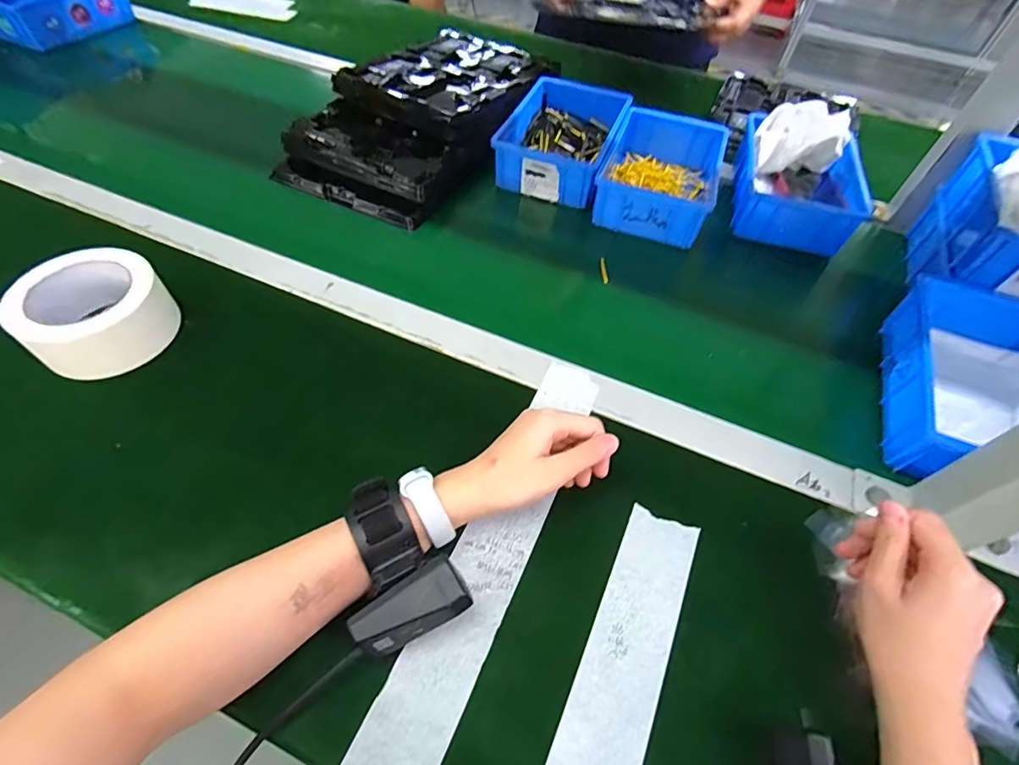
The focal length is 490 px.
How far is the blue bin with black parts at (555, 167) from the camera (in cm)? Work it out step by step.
Edge pixels: (580, 83), (530, 197)
Physical size ≈ 17.0 cm
Apparent size = √((580 − 530)² + (197 − 83)²) = 124 px
Depth = focal length × physical size / apparent size = 490 × 17.0 / 124 = 67.2 cm
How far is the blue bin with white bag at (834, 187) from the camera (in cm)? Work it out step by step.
Edge pixels: (734, 172), (872, 202)
Physical size ≈ 17.9 cm
Apparent size = √((872 − 734)² + (202 − 172)²) = 141 px
Depth = focal length × physical size / apparent size = 490 × 17.9 / 141 = 62.2 cm
